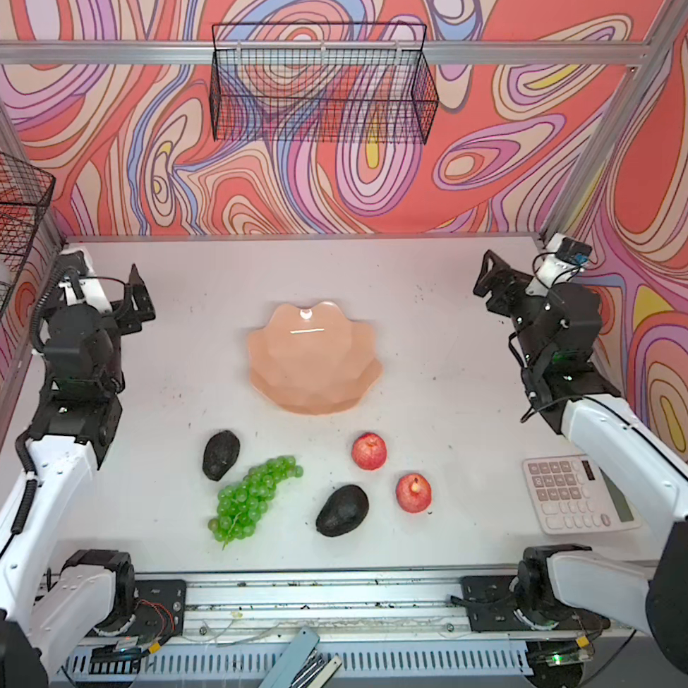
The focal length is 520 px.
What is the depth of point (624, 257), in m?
1.016
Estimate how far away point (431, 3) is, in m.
0.894
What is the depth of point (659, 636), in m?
0.448
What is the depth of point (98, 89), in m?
0.991
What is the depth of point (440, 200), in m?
1.204
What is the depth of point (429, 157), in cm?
113.4
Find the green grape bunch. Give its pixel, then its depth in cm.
(240, 504), 79.8 cm
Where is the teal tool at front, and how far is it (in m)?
(300, 665), 0.677 m
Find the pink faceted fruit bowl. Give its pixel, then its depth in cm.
(317, 359), 100.5 cm
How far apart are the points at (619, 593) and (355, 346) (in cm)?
56.7
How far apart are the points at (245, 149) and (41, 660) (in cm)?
90.6
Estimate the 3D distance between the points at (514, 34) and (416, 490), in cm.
81.6
